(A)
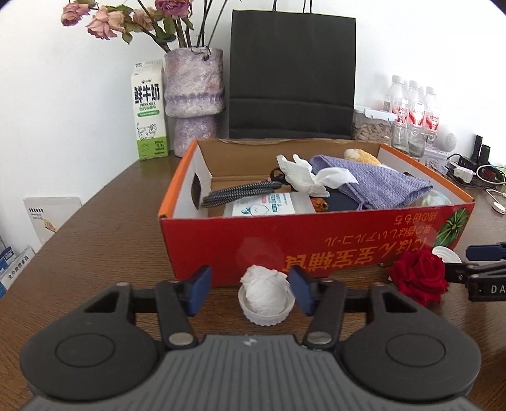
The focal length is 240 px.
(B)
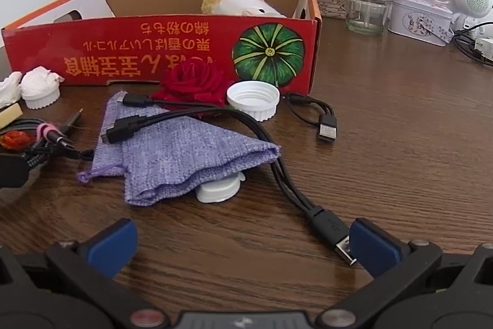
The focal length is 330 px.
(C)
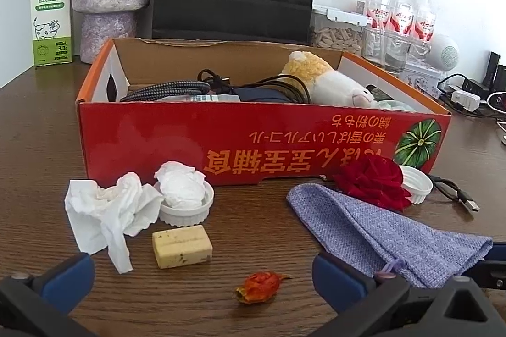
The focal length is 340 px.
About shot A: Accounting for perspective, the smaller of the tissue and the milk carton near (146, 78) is the tissue.
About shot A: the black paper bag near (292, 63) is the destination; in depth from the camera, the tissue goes farther
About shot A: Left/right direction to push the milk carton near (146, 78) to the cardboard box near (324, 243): right.
